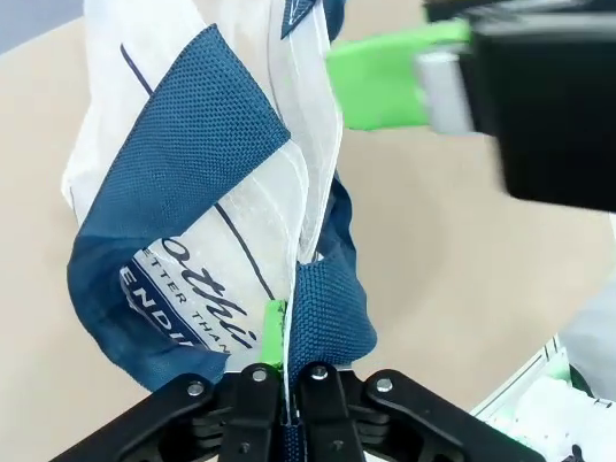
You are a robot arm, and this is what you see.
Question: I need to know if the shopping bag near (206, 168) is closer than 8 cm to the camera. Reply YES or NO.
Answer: NO

